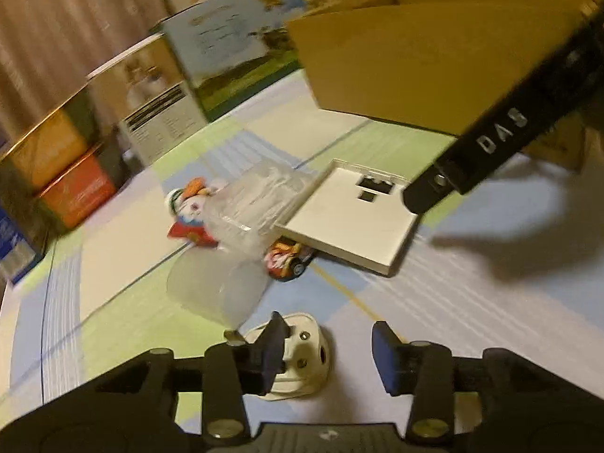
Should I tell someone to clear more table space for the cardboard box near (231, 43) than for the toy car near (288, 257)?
yes
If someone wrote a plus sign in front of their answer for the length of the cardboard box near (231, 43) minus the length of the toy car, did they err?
no
